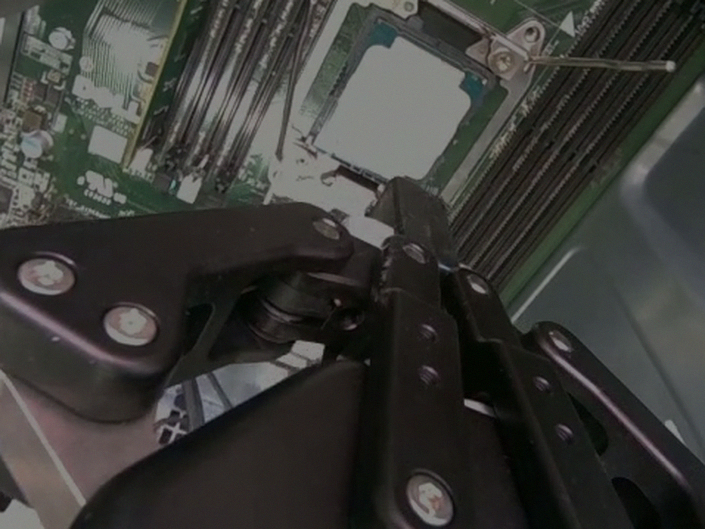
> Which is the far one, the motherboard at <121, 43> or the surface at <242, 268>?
The motherboard at <121, 43>
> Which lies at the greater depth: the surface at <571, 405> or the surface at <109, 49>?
The surface at <109, 49>
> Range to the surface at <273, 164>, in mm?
238 mm
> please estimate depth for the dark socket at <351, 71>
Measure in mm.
209 mm
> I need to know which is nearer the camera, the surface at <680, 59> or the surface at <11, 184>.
The surface at <680, 59>
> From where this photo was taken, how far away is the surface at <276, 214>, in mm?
110 mm
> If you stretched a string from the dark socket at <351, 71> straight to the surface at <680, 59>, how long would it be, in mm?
121 mm
